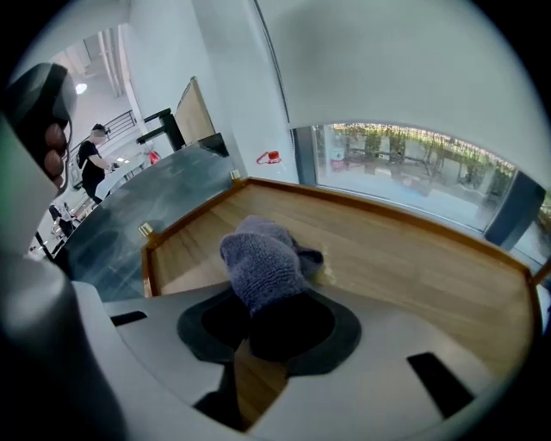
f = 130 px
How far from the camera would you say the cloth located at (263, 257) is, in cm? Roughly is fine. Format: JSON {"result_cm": 8}
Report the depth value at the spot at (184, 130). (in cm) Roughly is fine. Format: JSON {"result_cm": 45}
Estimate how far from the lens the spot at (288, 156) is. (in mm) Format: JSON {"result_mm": 485}
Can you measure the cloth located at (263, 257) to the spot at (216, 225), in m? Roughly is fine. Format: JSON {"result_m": 0.17}
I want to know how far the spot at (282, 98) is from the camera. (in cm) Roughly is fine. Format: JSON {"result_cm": 36}
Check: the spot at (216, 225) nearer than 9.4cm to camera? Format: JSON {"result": false}
